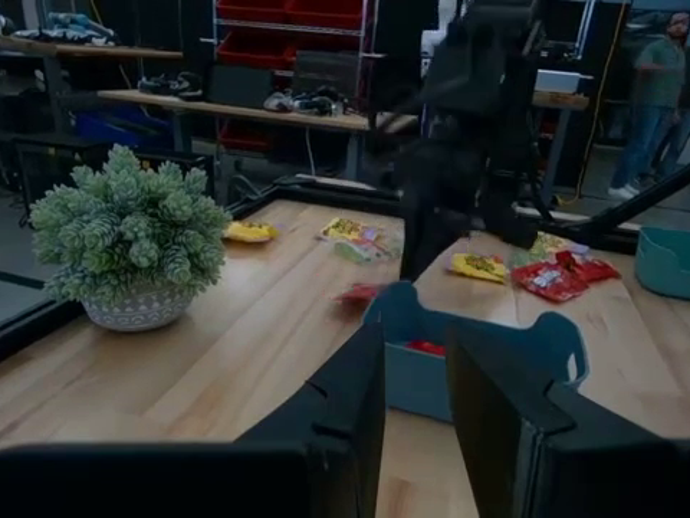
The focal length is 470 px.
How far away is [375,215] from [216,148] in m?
3.43

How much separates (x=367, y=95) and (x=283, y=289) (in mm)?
2941

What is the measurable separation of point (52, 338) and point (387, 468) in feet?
0.95

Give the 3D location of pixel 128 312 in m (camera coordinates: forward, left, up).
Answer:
(0.377, 0.171, -0.043)

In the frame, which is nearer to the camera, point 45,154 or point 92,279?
point 92,279

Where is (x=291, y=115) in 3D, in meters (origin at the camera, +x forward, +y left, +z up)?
(2.566, 0.291, 0.781)

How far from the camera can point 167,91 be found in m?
2.98

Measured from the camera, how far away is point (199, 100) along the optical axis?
2881mm

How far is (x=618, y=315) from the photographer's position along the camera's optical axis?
48.9 centimetres

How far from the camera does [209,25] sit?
361.9cm

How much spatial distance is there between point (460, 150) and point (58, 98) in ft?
11.57

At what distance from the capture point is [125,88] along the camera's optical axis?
3490mm

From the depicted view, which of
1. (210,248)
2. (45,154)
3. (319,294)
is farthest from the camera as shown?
(45,154)

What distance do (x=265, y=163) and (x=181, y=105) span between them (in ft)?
3.49

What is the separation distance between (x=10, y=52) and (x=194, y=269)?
361.8 centimetres

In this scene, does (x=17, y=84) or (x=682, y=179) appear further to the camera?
(x=17, y=84)

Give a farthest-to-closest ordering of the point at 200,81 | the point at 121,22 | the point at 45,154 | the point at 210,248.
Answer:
the point at 121,22 → the point at 200,81 → the point at 45,154 → the point at 210,248

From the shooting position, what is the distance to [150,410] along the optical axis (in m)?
0.32

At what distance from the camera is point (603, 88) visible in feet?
11.49

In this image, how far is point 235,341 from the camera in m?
0.40

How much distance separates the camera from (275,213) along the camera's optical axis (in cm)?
72.4

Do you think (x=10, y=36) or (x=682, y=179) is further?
(x=10, y=36)

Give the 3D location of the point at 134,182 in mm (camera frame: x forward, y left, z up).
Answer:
(356, 157, 57)
